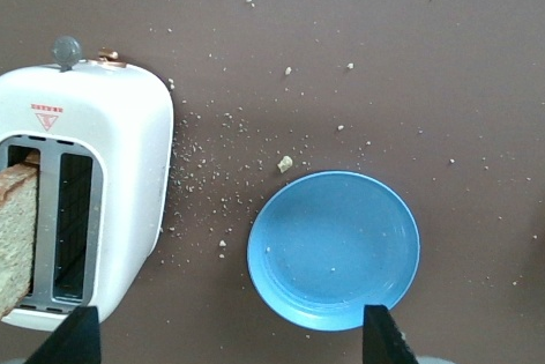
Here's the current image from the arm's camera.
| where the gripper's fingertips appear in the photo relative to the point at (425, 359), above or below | above |
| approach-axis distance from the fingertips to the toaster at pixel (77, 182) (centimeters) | 22.8 |
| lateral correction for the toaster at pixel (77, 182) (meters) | 0.151 to the left |
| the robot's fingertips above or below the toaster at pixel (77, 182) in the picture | below |
